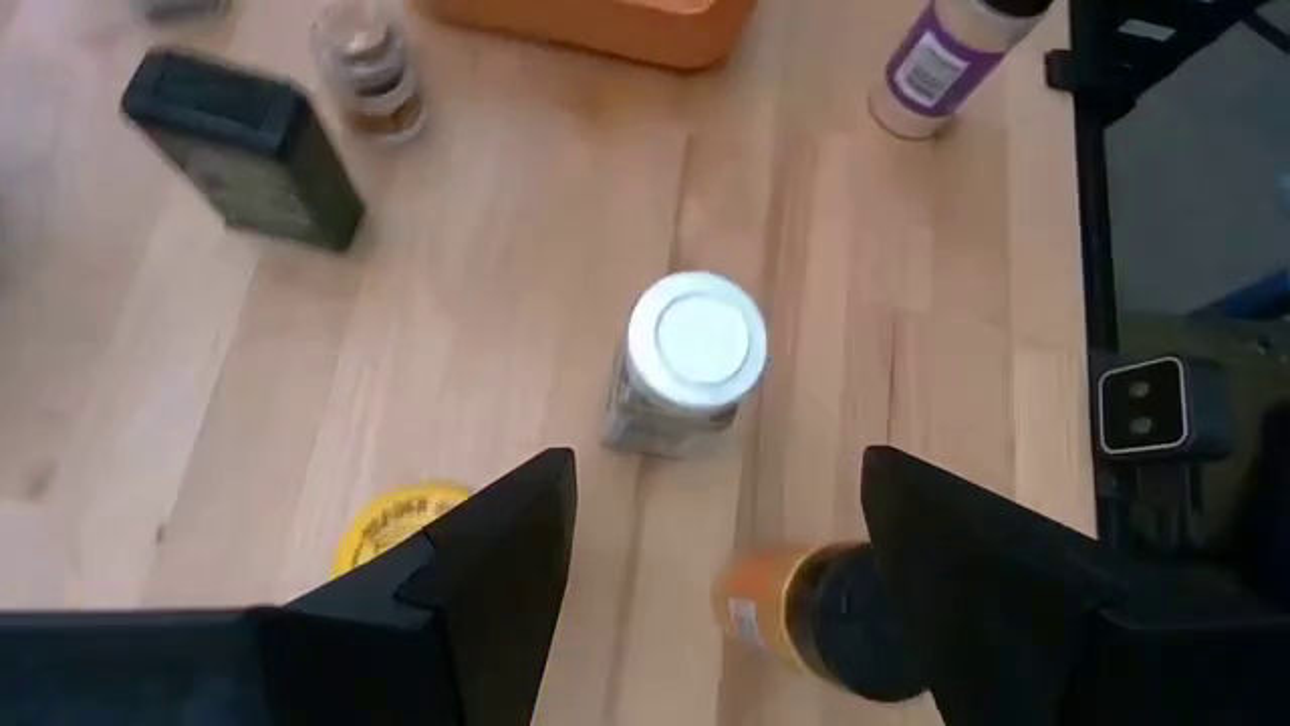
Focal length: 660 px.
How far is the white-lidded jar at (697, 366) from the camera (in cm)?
20.3
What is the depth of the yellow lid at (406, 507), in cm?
16.6
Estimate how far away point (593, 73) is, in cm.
34.7
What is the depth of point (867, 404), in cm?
32.0
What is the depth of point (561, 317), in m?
0.309
